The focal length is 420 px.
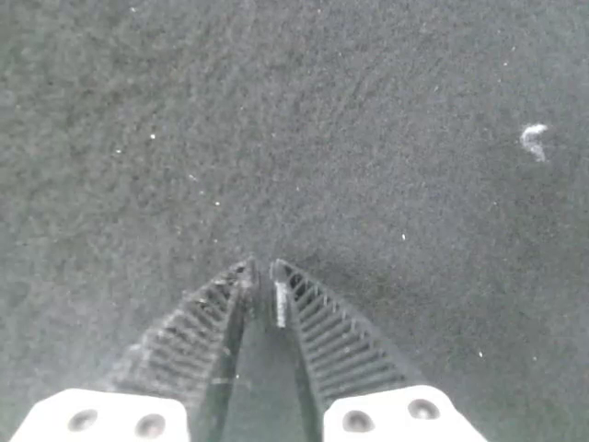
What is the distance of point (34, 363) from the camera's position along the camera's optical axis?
0.126 meters

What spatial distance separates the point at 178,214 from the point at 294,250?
0.125ft

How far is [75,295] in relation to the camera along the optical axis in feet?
0.420

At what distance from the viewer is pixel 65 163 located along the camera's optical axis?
0.420ft

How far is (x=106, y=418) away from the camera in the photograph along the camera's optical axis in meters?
0.070

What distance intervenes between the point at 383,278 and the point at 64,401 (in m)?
0.095

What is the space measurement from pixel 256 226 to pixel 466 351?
3.16 inches

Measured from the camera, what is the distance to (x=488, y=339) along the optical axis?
0.138 m

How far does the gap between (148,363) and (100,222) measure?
6.0 cm

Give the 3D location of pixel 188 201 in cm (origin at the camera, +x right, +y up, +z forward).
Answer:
(-3.2, 0.4, 13.1)

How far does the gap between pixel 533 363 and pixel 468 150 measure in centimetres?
7.4

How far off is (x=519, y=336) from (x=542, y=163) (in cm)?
5.8

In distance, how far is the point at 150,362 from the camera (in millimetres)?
86

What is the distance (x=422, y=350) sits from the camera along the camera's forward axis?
0.137 metres

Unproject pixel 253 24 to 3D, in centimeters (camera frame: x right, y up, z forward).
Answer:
(-1.1, 6.1, 13.4)

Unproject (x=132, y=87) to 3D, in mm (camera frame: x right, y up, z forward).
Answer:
(-48, 39, 130)

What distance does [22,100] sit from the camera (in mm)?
127

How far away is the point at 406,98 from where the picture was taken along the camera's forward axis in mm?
137

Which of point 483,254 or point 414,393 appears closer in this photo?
point 414,393
